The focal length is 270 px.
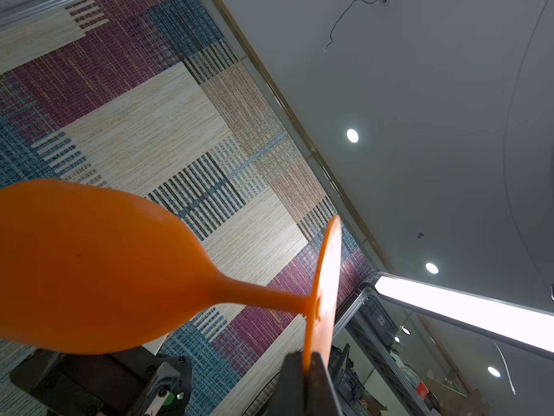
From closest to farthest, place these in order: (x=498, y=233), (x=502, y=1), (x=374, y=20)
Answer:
(x=502, y=1), (x=374, y=20), (x=498, y=233)

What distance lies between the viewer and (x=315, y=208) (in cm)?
82.1

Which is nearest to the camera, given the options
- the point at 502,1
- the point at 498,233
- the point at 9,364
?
the point at 9,364

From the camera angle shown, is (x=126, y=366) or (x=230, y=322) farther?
(x=230, y=322)

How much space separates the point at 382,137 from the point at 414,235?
93.6 cm

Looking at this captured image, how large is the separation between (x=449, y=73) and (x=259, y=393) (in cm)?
163.0

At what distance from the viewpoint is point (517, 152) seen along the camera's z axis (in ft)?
4.37

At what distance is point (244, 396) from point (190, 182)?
546mm

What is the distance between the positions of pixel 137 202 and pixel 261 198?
64.2cm

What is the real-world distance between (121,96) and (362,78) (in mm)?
1613

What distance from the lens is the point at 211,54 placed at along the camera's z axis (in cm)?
74.0

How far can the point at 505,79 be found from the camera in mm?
1203

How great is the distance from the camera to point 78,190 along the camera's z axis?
0.12 meters

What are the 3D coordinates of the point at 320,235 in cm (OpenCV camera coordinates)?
(13.6, 7.8, 82.7)

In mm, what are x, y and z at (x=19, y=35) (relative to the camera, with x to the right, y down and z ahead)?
(-519, -330, 621)

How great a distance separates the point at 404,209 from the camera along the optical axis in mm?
2270

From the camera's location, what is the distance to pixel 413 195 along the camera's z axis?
2094 mm

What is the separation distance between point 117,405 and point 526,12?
5.474 feet

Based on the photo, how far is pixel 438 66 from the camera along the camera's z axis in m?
1.41

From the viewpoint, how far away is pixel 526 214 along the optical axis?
148.2 cm

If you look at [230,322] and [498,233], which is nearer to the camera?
[230,322]

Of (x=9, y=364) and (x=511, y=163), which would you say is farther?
(x=511, y=163)

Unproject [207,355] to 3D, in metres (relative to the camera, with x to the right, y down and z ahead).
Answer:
(-0.171, 0.349, 0.715)
